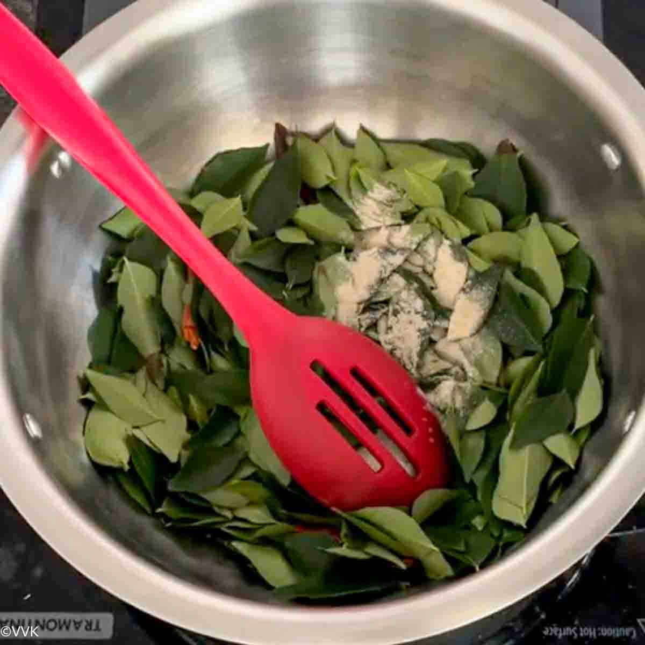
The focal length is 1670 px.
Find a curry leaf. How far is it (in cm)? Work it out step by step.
Location: (138, 307)
Edge pixels: (132, 262), (146, 357)
Size in pixels = sqrt((146 - 132)^2 + (357 - 262)^2) = 96 px
Physical size: about 3.8 cm
Distance from the camera = focal length * physical size / size in pixels = 1670 * 3.8 / 96 = 66.1 cm
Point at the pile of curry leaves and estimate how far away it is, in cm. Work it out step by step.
Location: (278, 249)
Edge pixels: (85, 377), (596, 357)
Size in pixels = sqrt((596 - 85)^2 + (377 - 357)^2) = 511 px
Physical size: about 19.9 cm
Distance from the camera = focal length * physical size / size in pixels = 1670 * 19.9 / 511 = 65.0 cm
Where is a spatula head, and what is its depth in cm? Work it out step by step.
Location: (345, 418)
Edge pixels: (272, 344), (421, 491)
Size in pixels = sqrt((421 - 272)^2 + (491 - 344)^2) = 209 px
Physical size: about 7.9 cm
Distance from the camera = focal length * physical size / size in pixels = 1670 * 7.9 / 209 = 63.1 cm
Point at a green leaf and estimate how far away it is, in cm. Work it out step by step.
Location: (342, 583)
Edge pixels: (275, 592), (398, 580)
Size in pixels = sqrt((398 - 275)^2 + (592 - 580)^2) = 124 px
Physical size: about 4.4 cm
Distance from the camera = focal length * physical size / size in pixels = 1670 * 4.4 / 124 = 59.3 cm
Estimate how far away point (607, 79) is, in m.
0.626
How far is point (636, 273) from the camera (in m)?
0.632
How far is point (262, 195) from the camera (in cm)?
68.2
